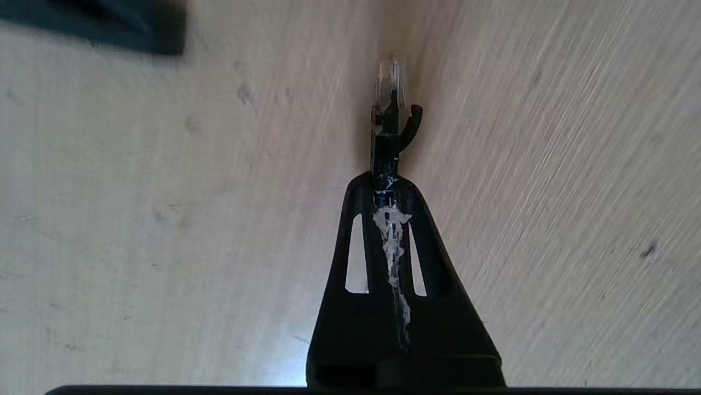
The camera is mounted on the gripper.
Looking at this photo, what's the depth of pixel [12, 270]?
15.7 cm
Tell me how far it is between pixel [12, 270] and pixel [130, 265].
5.2 cm
What's the depth of pixel [459, 80] in this frame?
12.3 cm
Is pixel [130, 265] less than 20 cm away from where the picture was taken? Return a boolean.
True
